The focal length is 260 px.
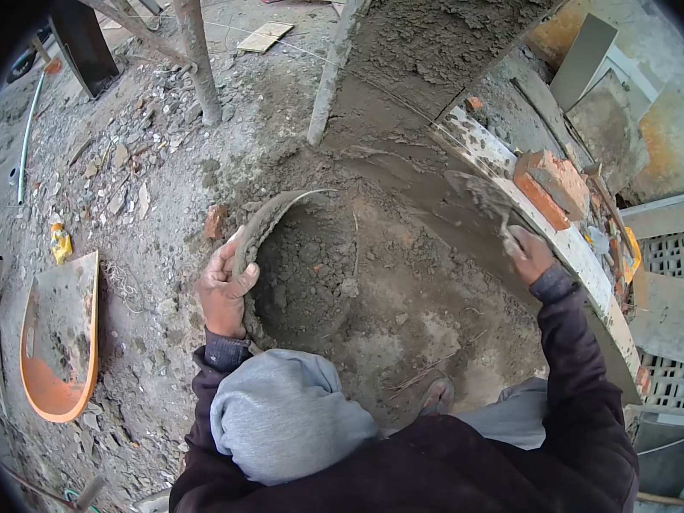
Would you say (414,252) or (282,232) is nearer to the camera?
(282,232)

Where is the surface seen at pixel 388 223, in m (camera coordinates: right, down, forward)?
(0.114, -0.083, 0.648)

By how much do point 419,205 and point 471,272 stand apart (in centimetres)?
25.2

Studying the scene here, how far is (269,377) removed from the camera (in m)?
0.222

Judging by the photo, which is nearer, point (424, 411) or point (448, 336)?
point (424, 411)

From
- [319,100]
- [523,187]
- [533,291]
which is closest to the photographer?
[533,291]

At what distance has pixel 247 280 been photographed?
0.287m

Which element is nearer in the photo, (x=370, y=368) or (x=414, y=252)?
(x=370, y=368)

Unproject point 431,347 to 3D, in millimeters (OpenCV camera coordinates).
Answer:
(227, 231, 616)

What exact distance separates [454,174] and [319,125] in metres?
0.302

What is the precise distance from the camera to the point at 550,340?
282 millimetres

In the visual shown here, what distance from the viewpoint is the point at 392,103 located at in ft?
1.191

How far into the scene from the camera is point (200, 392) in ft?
0.858

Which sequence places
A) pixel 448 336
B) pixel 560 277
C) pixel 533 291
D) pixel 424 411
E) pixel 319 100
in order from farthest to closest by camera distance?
1. pixel 448 336
2. pixel 424 411
3. pixel 319 100
4. pixel 533 291
5. pixel 560 277

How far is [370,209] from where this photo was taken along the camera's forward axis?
0.643 meters

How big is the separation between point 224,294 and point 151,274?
0.397 m

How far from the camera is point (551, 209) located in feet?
1.215

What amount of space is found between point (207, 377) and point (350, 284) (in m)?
0.288

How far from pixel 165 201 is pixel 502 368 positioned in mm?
1065

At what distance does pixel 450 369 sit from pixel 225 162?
2.552 ft

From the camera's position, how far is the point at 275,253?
487 mm

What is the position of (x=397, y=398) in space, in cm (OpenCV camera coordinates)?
(13.1, 34.2, 56.3)

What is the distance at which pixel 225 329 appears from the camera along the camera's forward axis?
0.887 feet
